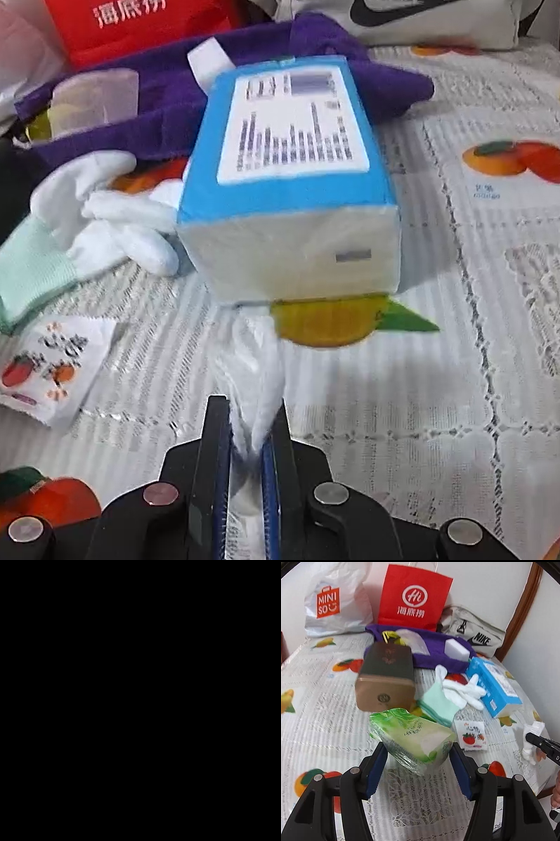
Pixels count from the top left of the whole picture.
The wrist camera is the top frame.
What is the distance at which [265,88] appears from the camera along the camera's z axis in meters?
0.231

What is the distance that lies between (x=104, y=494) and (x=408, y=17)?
487 millimetres

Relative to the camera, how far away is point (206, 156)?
19.4cm

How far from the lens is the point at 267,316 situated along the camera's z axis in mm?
198

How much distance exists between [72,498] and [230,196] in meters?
0.141

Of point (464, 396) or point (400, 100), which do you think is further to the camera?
point (400, 100)

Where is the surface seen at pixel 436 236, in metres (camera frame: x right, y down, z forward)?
(0.082, -0.023, 0.217)

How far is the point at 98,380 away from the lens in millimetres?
184

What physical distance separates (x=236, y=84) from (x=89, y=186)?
4.79 inches

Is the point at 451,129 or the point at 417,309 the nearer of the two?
the point at 417,309

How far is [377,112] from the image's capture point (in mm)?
294

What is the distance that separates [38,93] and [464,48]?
19.38 inches

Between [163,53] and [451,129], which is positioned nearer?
[451,129]

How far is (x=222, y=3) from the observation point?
16.59 inches

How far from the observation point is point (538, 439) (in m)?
0.136

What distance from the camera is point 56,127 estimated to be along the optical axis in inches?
12.92

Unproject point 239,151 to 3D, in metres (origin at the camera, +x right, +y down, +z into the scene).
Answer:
(-0.018, -0.059, 0.191)

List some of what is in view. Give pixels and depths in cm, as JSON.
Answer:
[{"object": "white tissue", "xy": [252, 361], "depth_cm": 13.0}]
